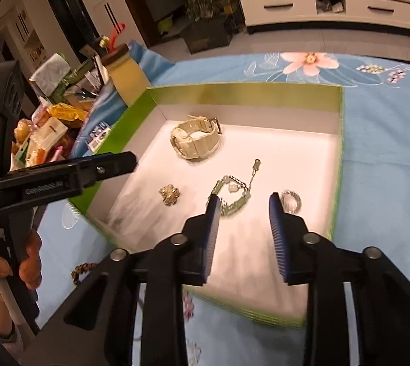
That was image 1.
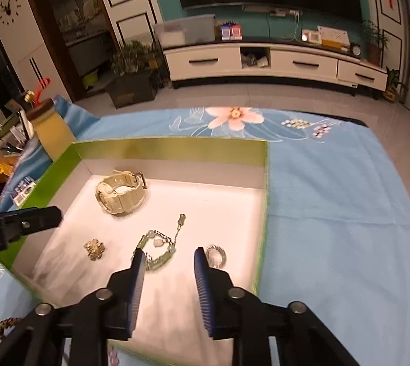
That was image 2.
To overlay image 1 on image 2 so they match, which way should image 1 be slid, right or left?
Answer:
left
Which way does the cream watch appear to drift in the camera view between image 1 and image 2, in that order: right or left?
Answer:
left
